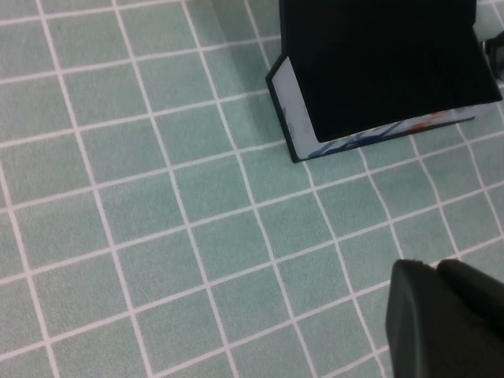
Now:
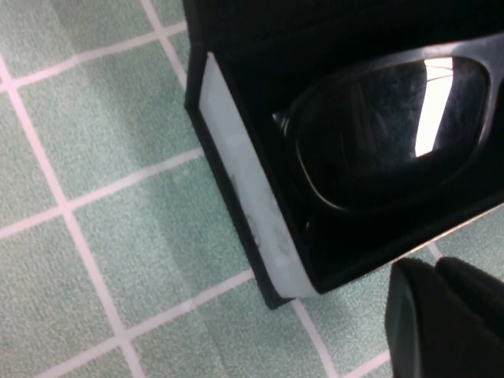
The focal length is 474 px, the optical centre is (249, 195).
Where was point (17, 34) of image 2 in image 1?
[200, 27]
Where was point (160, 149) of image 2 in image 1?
[254, 89]
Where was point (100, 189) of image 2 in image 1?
[229, 100]
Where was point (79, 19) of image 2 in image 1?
[226, 26]
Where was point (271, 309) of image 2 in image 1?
[293, 163]
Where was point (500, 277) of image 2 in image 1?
[391, 173]
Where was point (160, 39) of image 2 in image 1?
[258, 42]
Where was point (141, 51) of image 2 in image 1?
[250, 45]
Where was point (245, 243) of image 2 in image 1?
[286, 135]
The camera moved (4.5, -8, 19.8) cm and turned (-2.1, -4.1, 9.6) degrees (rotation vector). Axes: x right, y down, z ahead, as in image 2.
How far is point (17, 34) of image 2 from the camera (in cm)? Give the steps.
Match in image 1: (200, 27)
Lens distortion: small
Corrected for the turn = (200, 27) rotated by (2.1, 4.1, -9.6) degrees = (205, 16)
Parallax in x = 205 - 17 = 188 px
Pixels from centre = 205 - 249 = -44 px
Depth = (focal length * move right - pixels from centre * move ahead) / parallax = (474 * 4.5 - (-44) * 19.8) / 188 = (2133 - (-871.2)) / 188 = 3004.2 / 188 = 16.0 cm
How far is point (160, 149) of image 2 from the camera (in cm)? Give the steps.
Match in image 1: (254, 89)
Lens distortion: small
Corrected for the turn = (254, 89) rotated by (2.1, 4.1, -9.6) degrees = (269, 68)
Parallax in x = 269 - 160 = 109 px
Pixels from centre = 269 - 249 = 20 px
Depth = (focal length * move right - pixels from centre * move ahead) / parallax = (474 * 4.5 - 20 * 19.8) / 109 = (2133 - 396) / 109 = 1737 / 109 = 15.9 cm
